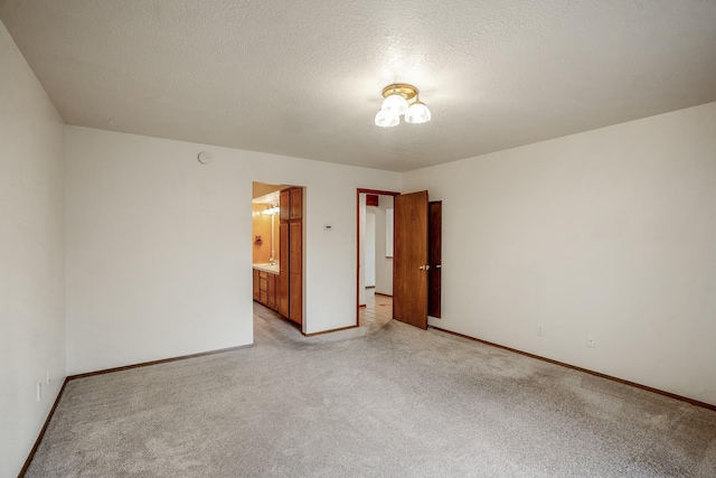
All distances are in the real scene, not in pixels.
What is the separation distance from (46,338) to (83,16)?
2268mm

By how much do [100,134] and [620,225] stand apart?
5.20 m

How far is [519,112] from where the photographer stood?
2.89m

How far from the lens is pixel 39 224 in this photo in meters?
2.39

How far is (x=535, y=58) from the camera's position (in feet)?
6.63

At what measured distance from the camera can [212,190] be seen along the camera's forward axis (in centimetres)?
396

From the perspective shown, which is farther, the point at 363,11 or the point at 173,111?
the point at 173,111

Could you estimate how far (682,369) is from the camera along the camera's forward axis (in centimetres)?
283

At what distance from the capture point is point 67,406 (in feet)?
8.80

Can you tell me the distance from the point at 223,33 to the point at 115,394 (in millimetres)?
3051

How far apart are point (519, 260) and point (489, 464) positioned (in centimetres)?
256

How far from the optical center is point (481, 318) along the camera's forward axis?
14.6 feet

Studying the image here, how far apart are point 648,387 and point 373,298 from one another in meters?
5.12

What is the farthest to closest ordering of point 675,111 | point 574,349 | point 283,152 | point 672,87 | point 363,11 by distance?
point 283,152
point 574,349
point 675,111
point 672,87
point 363,11

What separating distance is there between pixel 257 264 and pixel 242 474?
5.30m

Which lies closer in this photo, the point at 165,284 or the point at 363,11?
the point at 363,11

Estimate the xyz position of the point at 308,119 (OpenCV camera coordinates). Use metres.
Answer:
(-0.46, -1.11, 3.07)

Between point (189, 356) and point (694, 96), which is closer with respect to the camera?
point (694, 96)

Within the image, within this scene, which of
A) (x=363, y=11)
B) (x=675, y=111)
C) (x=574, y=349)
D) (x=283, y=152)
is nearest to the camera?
(x=363, y=11)

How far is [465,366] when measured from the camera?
11.7 feet

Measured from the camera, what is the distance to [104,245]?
3.38m

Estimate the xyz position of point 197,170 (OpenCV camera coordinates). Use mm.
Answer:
(-1872, -796, 3879)

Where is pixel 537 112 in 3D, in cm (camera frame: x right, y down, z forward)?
(156, -110, 289)
